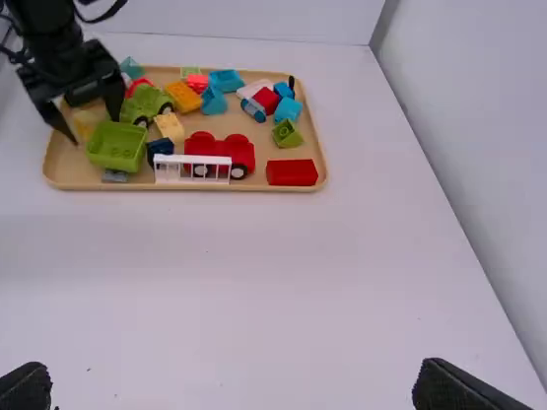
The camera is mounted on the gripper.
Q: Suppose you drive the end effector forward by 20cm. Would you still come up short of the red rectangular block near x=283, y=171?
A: yes
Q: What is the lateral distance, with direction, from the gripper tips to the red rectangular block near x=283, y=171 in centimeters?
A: 6.4cm to the right
